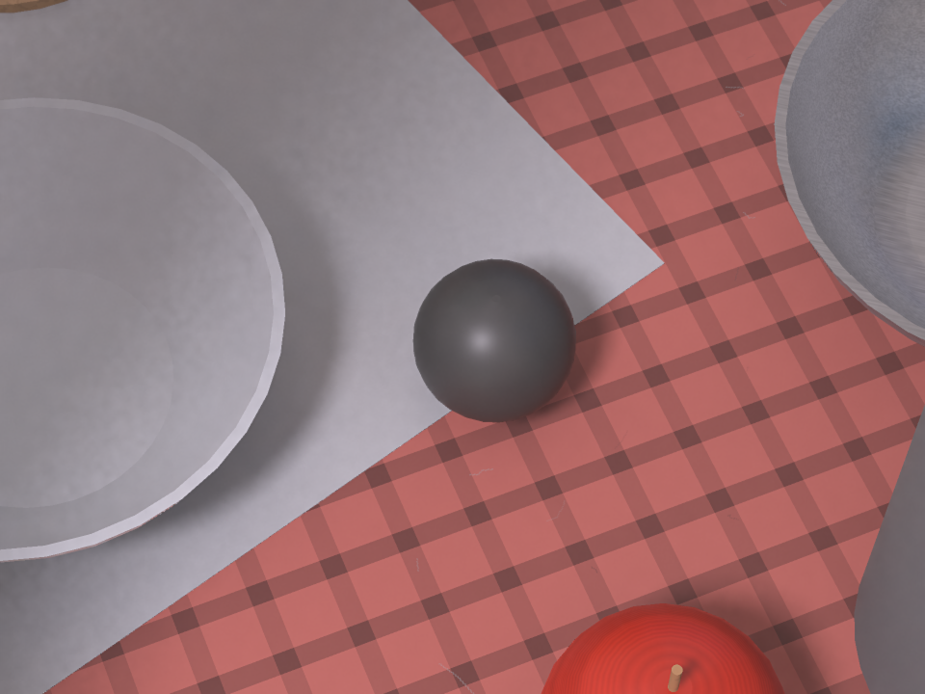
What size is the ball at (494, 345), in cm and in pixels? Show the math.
True span ≈ 4.2 cm
Opposite edges: (494, 259), (494, 421)
Span in pixels = 421 - 259 = 162 px
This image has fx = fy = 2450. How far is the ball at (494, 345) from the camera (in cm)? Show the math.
Depth = focal length × true span / span in pixels = 2450 × 4.2 / 162 = 63.5 cm
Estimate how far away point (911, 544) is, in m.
0.554
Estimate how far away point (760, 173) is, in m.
0.694
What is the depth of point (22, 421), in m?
0.647
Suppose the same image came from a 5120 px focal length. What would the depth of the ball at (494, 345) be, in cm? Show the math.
Depth = focal length × true span / span in pixels = 5120 × 4.2 / 162 = 132.7 cm
